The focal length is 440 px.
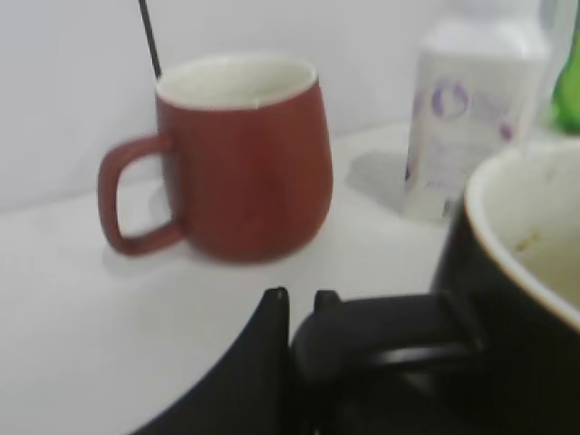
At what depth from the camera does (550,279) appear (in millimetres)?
112

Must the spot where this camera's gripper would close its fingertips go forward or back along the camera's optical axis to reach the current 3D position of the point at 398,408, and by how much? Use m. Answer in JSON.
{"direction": "back", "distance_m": 0.053}

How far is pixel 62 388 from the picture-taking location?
0.173 meters

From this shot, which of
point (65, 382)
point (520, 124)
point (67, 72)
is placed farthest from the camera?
point (67, 72)

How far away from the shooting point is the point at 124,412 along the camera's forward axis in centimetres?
16.3

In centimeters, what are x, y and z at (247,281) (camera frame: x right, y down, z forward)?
(-2.1, 3.9, 21.7)

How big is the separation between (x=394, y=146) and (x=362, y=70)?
0.064m

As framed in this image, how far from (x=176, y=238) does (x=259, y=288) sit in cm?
5.0

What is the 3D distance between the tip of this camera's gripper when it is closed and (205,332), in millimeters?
85

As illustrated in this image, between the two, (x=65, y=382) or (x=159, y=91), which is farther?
(x=159, y=91)

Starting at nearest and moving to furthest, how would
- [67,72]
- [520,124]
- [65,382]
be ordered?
[65,382]
[520,124]
[67,72]

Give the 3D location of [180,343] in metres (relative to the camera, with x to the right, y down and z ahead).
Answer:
(-0.046, 0.060, 0.188)

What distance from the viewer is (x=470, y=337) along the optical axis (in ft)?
0.219

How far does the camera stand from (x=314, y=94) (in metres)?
0.208

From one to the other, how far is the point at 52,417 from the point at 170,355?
4.5 centimetres

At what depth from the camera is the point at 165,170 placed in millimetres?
216

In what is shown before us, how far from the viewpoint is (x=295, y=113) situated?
0.642ft

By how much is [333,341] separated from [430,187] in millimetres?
180

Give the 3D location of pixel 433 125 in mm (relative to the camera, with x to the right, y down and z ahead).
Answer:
(70, -37, 219)

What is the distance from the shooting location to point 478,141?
215mm

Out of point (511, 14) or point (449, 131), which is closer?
point (511, 14)

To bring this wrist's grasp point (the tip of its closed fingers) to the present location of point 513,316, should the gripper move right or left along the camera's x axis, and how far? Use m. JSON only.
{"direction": "right", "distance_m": 0.028}

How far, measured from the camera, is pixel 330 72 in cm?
33.0

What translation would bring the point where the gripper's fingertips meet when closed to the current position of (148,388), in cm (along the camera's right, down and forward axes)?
(-5.7, 3.6, 5.1)

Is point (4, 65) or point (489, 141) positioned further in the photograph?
point (4, 65)

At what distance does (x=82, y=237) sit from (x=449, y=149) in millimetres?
206

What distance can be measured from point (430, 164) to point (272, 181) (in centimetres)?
8.6
